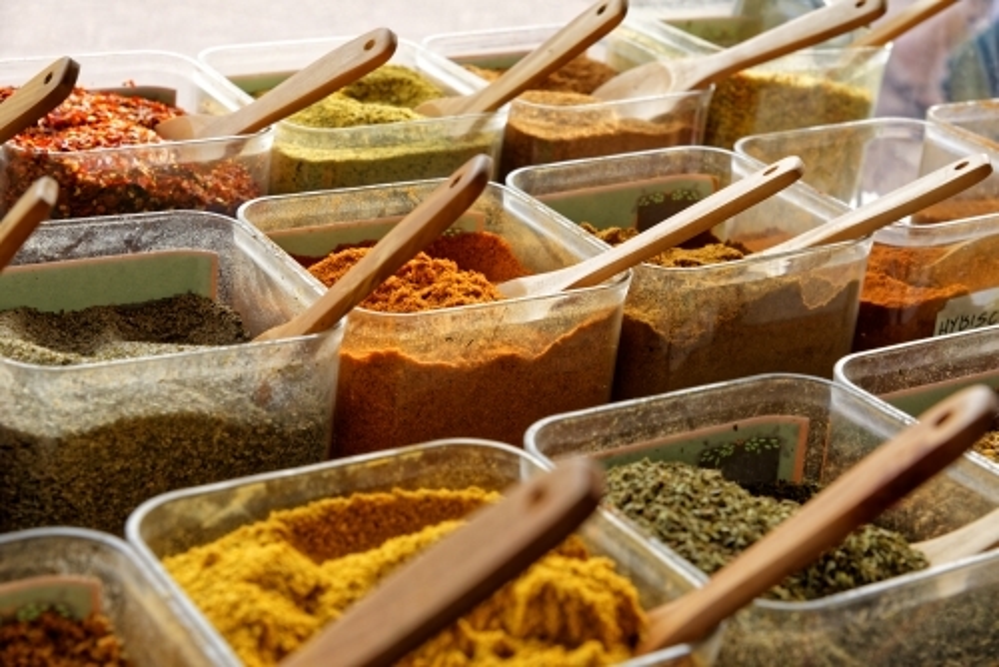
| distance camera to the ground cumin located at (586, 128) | 1.319m. |
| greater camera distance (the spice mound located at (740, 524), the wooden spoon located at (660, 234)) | The wooden spoon. |
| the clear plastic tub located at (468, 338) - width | 0.126m. |
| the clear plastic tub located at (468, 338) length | 0.195m. |
